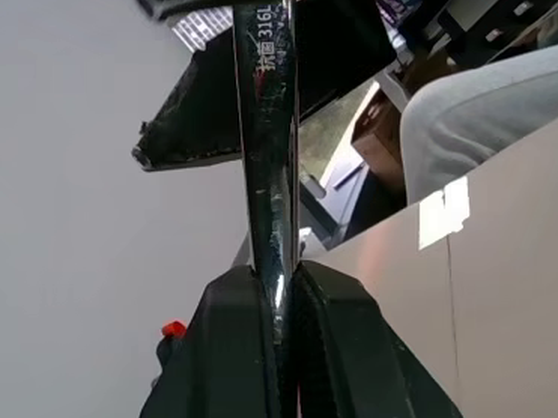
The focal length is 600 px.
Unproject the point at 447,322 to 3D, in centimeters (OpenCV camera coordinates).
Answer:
(13.6, 9.2, 50.1)

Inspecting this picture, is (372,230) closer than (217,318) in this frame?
No

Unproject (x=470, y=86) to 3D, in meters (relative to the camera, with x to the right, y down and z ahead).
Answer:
(0.247, -0.160, 0.820)

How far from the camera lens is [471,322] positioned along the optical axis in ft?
1.58

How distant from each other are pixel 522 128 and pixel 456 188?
157 mm

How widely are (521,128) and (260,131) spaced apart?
0.77 m

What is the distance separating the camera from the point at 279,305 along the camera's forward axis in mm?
97

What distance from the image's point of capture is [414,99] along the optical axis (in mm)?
853

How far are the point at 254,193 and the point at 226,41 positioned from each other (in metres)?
0.04

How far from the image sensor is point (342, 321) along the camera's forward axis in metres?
0.08

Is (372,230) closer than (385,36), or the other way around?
(385,36)

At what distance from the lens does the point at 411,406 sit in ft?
0.22

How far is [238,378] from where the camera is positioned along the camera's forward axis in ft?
0.21

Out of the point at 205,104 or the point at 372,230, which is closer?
the point at 205,104

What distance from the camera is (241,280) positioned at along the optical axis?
8.8 cm

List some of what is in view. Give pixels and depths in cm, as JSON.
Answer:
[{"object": "spoon", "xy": [268, 128], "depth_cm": 10.2}]

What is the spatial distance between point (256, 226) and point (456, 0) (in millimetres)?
76

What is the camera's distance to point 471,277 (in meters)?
0.53
